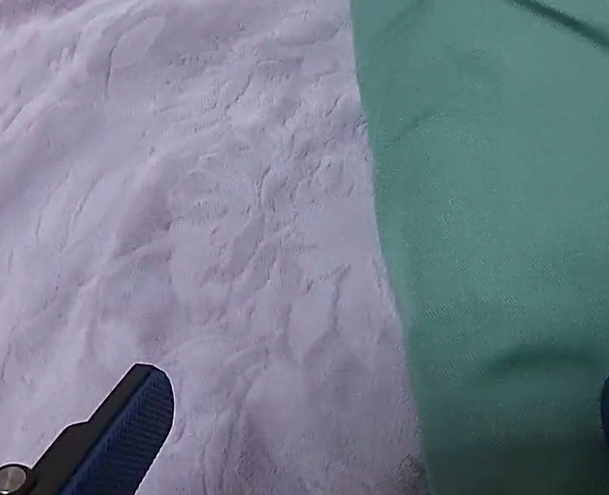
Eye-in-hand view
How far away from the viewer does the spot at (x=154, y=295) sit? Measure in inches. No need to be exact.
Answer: approx. 7 in
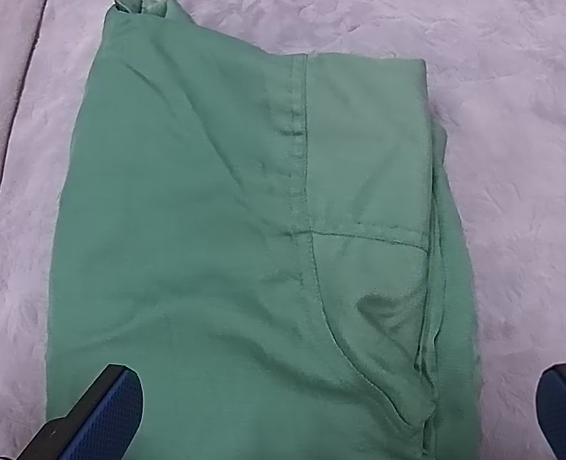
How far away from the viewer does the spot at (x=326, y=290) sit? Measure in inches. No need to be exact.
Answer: approx. 9 in
